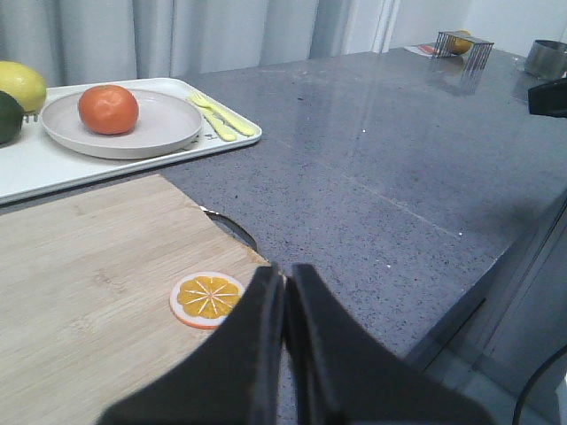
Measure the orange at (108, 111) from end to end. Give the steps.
Real size ≈ 6.0 cm
Opposite edges: (108, 85), (108, 134)
Size in the image = 134 - 85 = 49 px
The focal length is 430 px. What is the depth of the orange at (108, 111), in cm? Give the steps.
Depth = focal length · real size / size in the image = 430 · 6.0 / 49 = 52.7 cm
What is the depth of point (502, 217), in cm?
54.1
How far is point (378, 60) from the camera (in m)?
1.18
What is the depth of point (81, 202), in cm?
41.9
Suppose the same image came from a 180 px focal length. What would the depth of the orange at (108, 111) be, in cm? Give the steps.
Depth = focal length · real size / size in the image = 180 · 6.0 / 49 = 22.0 cm
